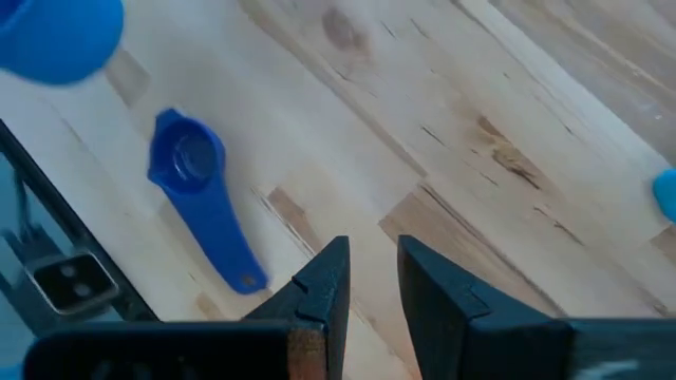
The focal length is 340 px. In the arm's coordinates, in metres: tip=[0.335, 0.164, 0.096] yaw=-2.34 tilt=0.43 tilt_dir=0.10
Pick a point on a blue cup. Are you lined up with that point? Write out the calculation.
Blue cup: pixel (59, 33)
Spot straight below the gripper: (420, 208)
Offset right in the image ≈ -0.155 m
Offset up in the image ≈ 0.088 m
Image right, in the arm's axes = (cos(yaw), sin(yaw)) = (cos(-2.34), sin(-2.34)) = (-0.696, -0.718)
Image up, in the arm's axes = (-sin(yaw), cos(yaw)) = (0.718, -0.696)
Move = offset right × image right + offset up × image up = -0.155 × (-0.696, -0.718) + 0.088 × (0.718, -0.696) = (0.171, 0.050) m
New position = tip + move = (0.335, 0.164) + (0.171, 0.050) = (0.506, 0.214) m
Length of the move = √(0.171² + 0.050²) = 0.178 m
Lined up (within 0.02 m)? 0.178 ≥ 0.02, so no
